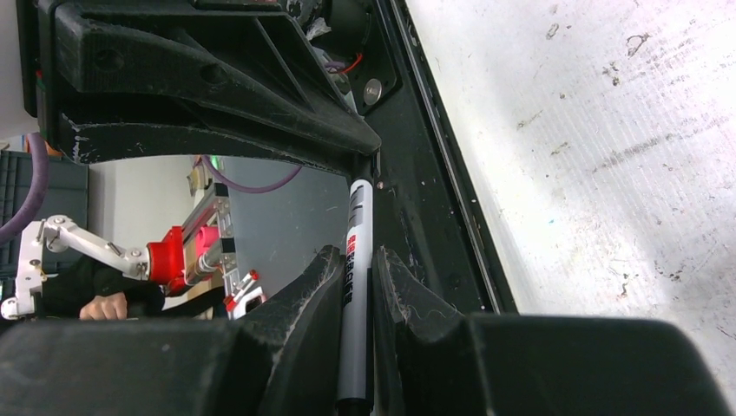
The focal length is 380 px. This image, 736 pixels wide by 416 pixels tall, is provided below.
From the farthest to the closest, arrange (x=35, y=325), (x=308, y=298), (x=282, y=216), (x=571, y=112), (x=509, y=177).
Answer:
(x=282, y=216) > (x=509, y=177) > (x=571, y=112) > (x=308, y=298) > (x=35, y=325)

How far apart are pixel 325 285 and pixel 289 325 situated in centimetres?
2.6

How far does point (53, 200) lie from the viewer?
1975 millimetres

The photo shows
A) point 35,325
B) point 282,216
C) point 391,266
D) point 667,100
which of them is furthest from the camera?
point 282,216

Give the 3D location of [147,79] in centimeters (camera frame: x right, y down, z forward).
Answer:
(-7.5, -4.4, 12.8)

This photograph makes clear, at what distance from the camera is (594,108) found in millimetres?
259

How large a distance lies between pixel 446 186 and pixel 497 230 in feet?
0.217

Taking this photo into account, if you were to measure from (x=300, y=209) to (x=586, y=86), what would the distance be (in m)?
0.392

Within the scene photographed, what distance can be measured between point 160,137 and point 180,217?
2469 millimetres

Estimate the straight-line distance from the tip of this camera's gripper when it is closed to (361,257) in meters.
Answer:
0.016

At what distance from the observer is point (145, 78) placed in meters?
0.128

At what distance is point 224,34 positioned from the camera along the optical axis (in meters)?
0.157

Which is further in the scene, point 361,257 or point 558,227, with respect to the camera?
point 558,227

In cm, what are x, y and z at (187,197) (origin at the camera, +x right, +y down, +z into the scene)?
(-115.2, -6.6, 242.7)

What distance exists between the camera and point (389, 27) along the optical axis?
0.412m

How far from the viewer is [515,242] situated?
11.81 inches

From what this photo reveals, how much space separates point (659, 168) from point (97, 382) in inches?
11.30

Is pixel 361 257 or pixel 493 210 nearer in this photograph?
pixel 361 257

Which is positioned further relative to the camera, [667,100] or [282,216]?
[282,216]

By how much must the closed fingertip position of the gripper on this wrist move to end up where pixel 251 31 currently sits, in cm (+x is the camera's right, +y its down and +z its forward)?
(-4.8, -9.6, 1.7)

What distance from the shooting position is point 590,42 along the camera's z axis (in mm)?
261

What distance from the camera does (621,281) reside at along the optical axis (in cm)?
24.3

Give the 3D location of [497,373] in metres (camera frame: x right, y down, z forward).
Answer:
(0.010, 0.013, 0.029)

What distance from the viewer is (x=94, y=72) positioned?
0.117m

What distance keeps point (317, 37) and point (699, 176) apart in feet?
1.165

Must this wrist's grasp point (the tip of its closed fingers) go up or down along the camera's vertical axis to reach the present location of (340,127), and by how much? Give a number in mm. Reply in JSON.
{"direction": "up", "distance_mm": 54}

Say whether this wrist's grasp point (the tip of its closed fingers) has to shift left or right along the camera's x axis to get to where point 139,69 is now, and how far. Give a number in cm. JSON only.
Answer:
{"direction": "left", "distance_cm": 7.2}
